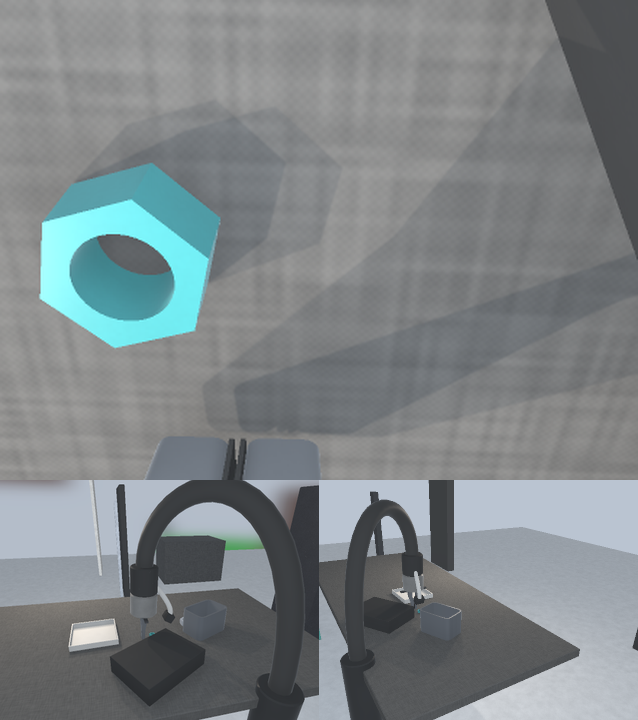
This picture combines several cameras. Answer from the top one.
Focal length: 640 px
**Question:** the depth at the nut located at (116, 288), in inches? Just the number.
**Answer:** 2.8

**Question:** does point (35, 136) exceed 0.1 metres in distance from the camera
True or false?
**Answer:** false

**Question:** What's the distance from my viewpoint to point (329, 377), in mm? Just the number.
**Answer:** 81

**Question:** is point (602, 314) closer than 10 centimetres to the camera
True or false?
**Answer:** true

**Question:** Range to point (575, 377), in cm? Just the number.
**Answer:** 8.1

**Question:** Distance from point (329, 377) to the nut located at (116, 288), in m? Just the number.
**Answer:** 0.029

